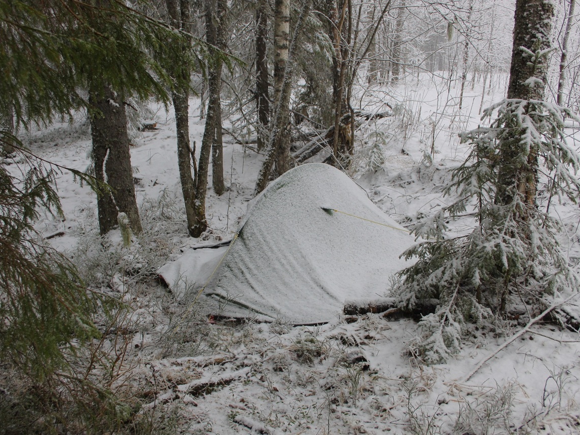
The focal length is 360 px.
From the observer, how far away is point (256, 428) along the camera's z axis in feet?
7.75

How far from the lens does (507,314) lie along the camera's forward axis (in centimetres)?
323

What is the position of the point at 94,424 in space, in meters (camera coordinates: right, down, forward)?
(-1.01, 1.07, 1.88)

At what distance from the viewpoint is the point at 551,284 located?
307cm

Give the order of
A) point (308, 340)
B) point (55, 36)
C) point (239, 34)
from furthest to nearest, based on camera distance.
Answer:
point (239, 34)
point (308, 340)
point (55, 36)

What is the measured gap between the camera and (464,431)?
2.22 meters

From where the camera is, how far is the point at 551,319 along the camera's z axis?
3155 millimetres

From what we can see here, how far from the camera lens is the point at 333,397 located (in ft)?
8.53

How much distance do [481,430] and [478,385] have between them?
482 mm

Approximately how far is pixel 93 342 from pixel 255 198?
250 cm

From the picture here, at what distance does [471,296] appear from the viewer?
3.12m

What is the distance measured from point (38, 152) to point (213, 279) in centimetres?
899

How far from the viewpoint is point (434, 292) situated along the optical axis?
3.45m

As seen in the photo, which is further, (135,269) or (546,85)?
(135,269)

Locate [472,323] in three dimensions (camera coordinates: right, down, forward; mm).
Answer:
(1670, 974, 3284)

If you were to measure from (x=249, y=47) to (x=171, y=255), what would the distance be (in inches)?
259

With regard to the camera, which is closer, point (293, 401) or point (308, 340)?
point (293, 401)

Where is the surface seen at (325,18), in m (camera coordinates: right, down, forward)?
(0.85, -4.68, 8.50)

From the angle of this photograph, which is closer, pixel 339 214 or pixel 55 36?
pixel 55 36

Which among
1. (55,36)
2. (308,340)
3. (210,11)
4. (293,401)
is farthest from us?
(210,11)

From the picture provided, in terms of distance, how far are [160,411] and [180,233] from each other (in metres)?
4.67

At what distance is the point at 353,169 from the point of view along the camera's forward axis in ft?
27.6

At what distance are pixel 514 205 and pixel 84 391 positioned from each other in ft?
10.7
